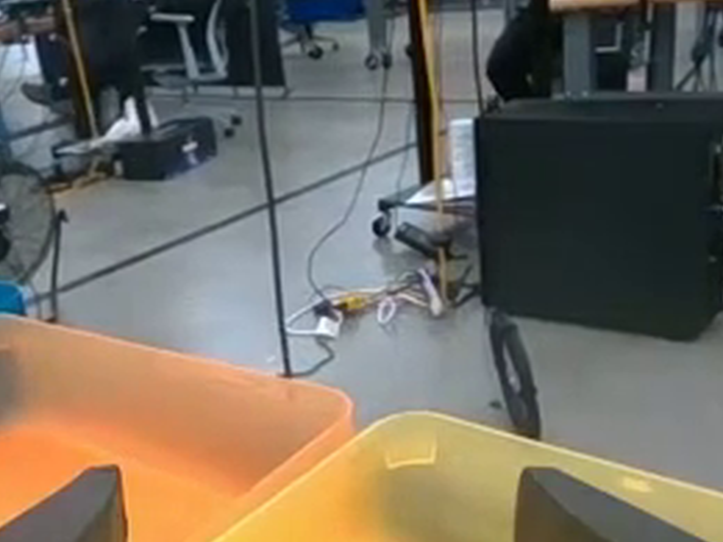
What's the camera depth reading for the spot at pixel (229, 18)? -> The spot at pixel (229, 18) is at a depth of 5.33 meters.
Distance from camera: which is greater, the spot at pixel (232, 415) or the spot at pixel (457, 346)? -> From the camera's viewpoint, the farther of the spot at pixel (232, 415) and the spot at pixel (457, 346) is the spot at pixel (457, 346).
What is the true 3D distance from the spot at pixel (232, 415) to the spot at pixel (457, 346)? -> The direct distance between the spot at pixel (232, 415) and the spot at pixel (457, 346) works out to 2.18 meters.
Pick the nearer of the spot at pixel (627, 9) and the spot at pixel (4, 123). -> In the comparison between the spot at pixel (627, 9) and the spot at pixel (4, 123), the closer to the camera is the spot at pixel (627, 9).
Work out how far the spot at pixel (393, 159) is from the camera's viewpoint. -> The z-distance from the camera to the spot at pixel (393, 159) is 4.49 meters.
How far back from the lens is the spot at pixel (132, 190)? -> The spot at pixel (132, 190) lies at roughly 4.72 meters from the camera.
